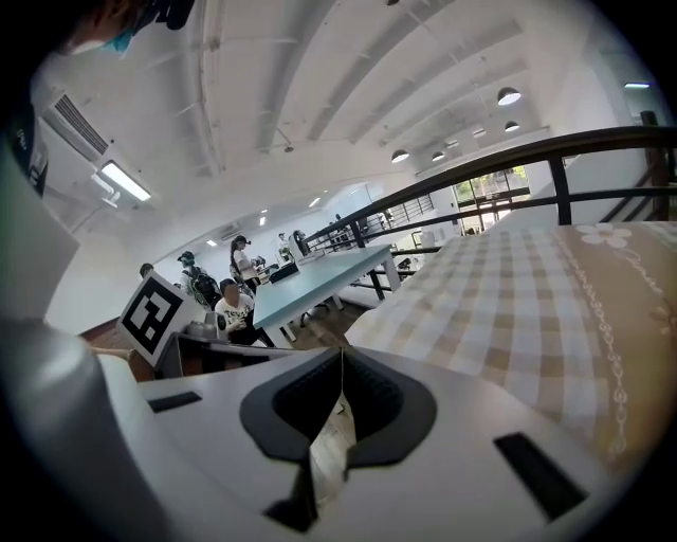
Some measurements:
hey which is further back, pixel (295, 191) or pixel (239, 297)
pixel (295, 191)
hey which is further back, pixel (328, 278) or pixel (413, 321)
pixel (328, 278)
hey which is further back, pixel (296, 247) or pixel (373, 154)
pixel (373, 154)
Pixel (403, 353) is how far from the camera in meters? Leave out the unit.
0.21
